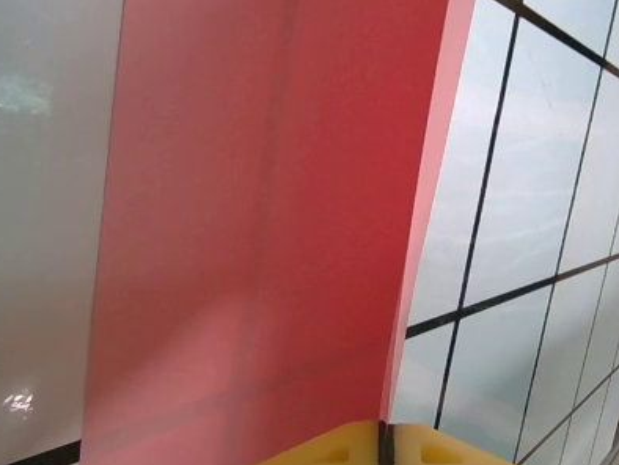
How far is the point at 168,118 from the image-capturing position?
0.102 meters

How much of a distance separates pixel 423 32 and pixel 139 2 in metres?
0.080

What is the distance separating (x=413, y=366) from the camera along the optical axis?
0.190m

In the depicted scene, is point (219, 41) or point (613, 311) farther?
point (613, 311)

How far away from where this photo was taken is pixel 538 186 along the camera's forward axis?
9.27 inches

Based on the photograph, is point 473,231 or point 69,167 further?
point 473,231

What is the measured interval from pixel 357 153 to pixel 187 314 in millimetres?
54

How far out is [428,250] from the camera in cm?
17.9

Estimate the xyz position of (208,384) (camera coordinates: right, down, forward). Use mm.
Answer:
(-19, 29, 124)

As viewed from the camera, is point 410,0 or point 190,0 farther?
point 410,0

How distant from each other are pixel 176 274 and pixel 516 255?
161mm

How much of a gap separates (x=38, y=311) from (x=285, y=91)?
5.8 centimetres

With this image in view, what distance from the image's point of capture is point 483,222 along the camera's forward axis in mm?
203

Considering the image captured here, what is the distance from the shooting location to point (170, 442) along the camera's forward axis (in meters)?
0.119

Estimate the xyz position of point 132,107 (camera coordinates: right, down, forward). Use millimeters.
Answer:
(-26, -19, 96)

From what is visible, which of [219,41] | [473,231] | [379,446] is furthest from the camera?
[473,231]

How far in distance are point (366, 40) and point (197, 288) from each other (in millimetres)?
64

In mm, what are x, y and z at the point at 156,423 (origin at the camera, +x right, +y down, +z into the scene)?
(-27, 34, 116)

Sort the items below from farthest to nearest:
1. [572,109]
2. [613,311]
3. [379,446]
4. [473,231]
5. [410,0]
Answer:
[613,311] → [572,109] → [473,231] → [410,0] → [379,446]

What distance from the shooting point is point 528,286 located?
25.5 centimetres

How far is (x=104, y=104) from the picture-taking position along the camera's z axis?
9.3 centimetres

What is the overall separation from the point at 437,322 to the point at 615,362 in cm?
32.8

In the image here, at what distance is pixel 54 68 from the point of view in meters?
0.086
